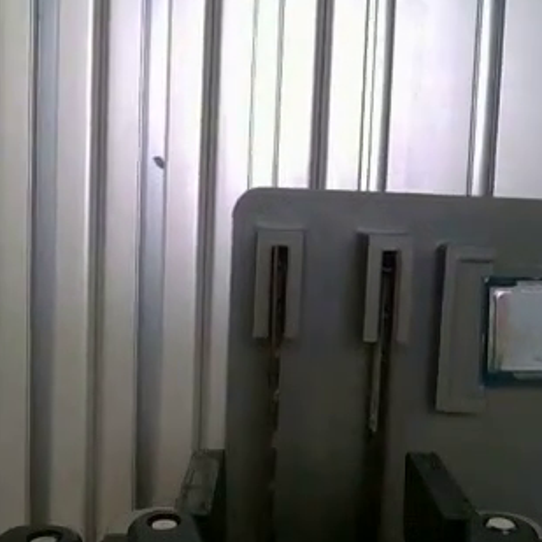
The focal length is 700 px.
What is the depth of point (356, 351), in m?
0.247
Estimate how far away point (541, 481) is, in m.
0.252
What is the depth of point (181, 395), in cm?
25.8
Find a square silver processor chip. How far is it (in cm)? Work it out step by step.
Position in the image: (535, 316)
Endpoints: (534, 378), (536, 278)
Apparent size = √((536 − 534)² + (378 − 278)²) = 100 px
Physical size ≈ 3.5 cm
Depth = focal length × physical size / apparent size = 700 × 3.5 / 100 = 24.5 cm
